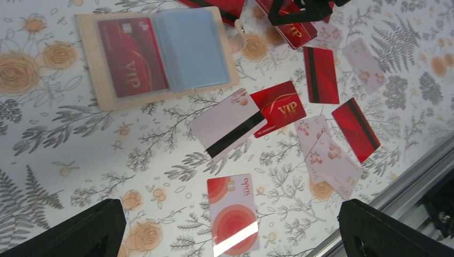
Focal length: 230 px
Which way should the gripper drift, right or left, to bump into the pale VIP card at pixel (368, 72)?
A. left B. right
B
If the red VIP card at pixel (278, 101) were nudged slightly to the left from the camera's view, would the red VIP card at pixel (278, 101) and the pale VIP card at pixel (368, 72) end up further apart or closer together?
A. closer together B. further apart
B
